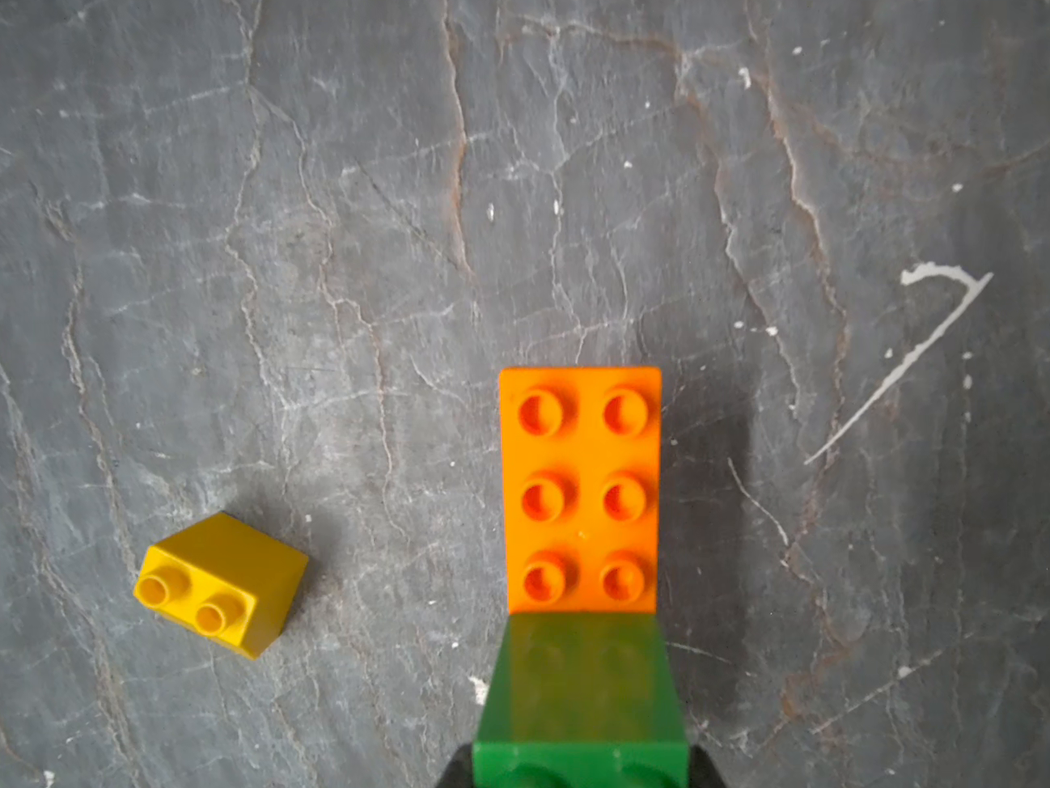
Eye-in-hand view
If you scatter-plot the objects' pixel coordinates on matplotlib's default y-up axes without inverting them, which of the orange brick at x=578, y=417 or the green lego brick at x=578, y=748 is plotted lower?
the orange brick
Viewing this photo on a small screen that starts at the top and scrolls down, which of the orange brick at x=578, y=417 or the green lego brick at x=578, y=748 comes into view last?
the green lego brick
